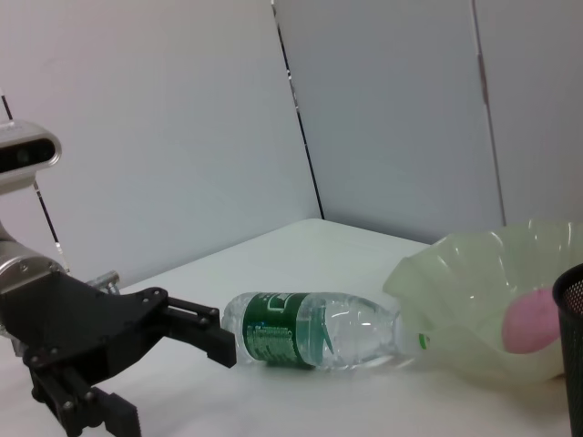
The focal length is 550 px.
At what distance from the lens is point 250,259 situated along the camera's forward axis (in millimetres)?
796

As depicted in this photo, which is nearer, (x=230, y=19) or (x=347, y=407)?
(x=347, y=407)

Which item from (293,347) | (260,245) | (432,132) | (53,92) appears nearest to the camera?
(293,347)

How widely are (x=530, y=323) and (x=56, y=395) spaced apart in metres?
0.300

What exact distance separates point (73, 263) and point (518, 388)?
2.043 feet

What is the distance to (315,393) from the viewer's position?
433 millimetres

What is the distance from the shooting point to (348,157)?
80.1 cm

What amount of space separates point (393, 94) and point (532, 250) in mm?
260

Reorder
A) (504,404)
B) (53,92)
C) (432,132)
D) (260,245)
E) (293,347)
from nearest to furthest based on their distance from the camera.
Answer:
(504,404)
(293,347)
(432,132)
(53,92)
(260,245)

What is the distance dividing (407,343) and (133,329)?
7.85 inches

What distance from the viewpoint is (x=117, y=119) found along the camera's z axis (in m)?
0.780

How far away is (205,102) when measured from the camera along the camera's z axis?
2.708 ft

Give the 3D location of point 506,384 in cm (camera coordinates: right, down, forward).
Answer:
(14.6, 11.5, 38.8)

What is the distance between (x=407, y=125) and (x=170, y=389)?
0.397 m

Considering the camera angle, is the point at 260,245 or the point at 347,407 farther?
the point at 260,245

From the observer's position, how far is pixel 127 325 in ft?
1.102

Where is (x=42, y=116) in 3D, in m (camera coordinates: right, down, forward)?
(-0.339, -0.138, 0.741)

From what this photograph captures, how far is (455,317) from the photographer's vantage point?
47.2 centimetres

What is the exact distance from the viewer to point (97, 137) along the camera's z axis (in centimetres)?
77.4

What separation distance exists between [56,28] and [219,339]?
0.567m

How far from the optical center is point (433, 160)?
2.108 ft

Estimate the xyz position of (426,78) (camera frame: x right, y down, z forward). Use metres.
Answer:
(0.142, -0.155, 0.608)

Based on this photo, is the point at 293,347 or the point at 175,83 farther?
the point at 175,83
